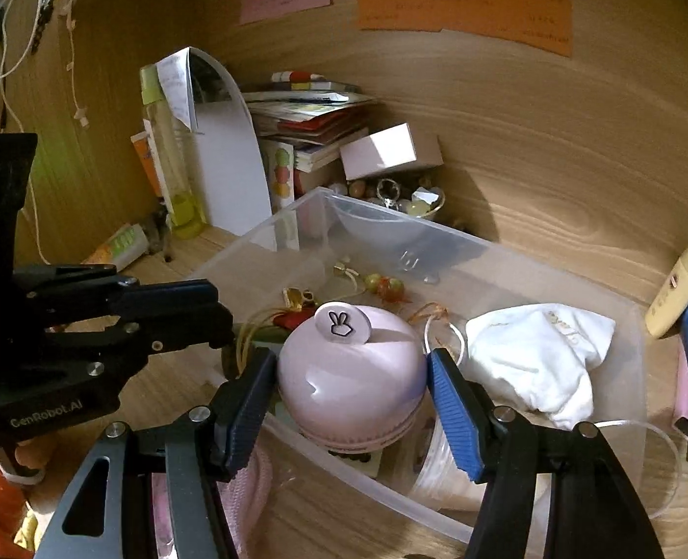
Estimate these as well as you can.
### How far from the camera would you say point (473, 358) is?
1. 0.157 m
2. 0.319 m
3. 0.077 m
1.

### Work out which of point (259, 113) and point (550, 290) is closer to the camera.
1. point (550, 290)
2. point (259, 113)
1.

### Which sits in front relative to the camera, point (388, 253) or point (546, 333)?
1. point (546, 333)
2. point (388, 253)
1.

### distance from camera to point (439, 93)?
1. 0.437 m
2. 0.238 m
2.

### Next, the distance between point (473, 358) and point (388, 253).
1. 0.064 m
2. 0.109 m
2.

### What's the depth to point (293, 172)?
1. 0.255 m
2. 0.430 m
1.

